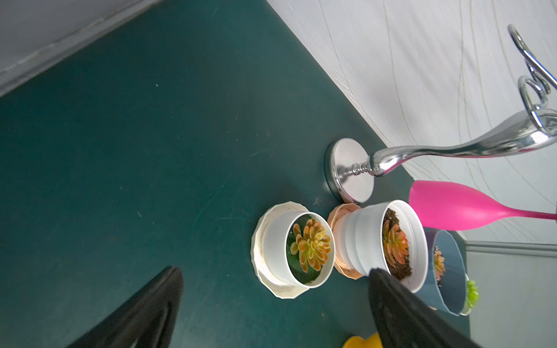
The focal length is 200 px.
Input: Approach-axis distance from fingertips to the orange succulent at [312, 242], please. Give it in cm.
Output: 12.3 cm.
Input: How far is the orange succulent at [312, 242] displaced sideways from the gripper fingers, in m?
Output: Right by 0.047 m.
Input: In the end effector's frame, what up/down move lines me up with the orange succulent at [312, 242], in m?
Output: Down by 0.107 m.
